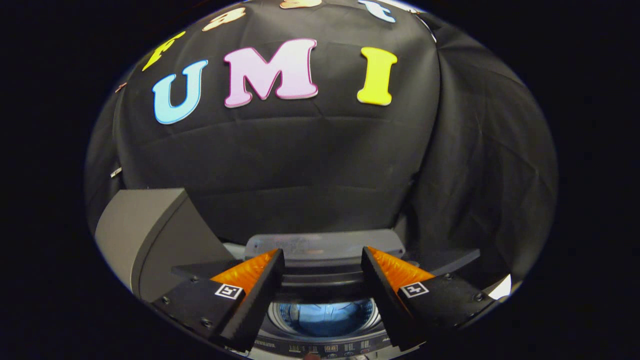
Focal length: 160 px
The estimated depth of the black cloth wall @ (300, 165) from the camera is 65.6 centimeters.
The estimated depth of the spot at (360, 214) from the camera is 88.2 centimeters.
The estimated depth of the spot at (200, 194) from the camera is 66.7 centimeters.
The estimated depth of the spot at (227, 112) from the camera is 48.0 centimeters.
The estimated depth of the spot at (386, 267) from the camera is 10.3 centimeters.
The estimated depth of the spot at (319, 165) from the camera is 66.8 centimeters.
